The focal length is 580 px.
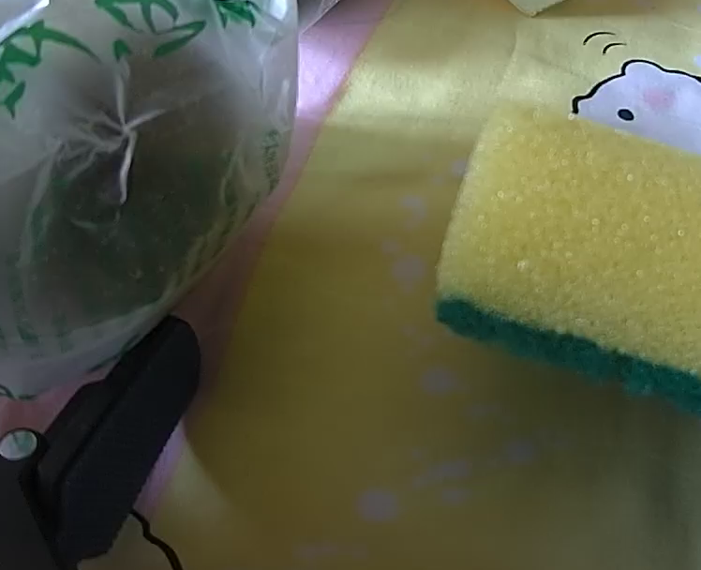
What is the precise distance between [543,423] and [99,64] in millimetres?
99

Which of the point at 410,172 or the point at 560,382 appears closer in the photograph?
the point at 560,382

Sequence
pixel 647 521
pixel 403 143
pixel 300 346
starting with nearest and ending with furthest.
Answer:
1. pixel 647 521
2. pixel 300 346
3. pixel 403 143

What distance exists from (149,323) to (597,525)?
8.8cm

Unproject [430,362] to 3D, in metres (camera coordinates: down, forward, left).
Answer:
(0.016, 0.115, -0.016)

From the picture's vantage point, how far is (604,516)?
0.096 m

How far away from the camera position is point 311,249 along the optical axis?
0.131 meters

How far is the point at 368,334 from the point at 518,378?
0.104 feet

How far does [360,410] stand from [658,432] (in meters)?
0.059

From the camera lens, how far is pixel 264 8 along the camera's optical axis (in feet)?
0.309

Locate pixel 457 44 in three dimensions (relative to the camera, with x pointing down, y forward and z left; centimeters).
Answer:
(-7.0, 15.7, -3.1)

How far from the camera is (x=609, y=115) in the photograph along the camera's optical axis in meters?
0.137

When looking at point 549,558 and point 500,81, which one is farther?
point 500,81

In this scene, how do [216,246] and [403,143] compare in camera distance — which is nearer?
[216,246]

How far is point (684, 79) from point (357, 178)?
0.101 metres

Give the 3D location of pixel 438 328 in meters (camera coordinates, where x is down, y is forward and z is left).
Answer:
(0.009, 0.118, -0.018)

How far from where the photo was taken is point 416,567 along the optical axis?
97 millimetres

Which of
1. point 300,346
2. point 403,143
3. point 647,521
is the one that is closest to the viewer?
point 647,521

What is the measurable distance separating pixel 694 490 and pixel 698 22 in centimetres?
15.0

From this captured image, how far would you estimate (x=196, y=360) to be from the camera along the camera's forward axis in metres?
0.113

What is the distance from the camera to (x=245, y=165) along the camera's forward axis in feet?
0.319

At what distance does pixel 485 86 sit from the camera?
148 mm

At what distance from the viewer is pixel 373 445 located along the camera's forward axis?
10.9 cm
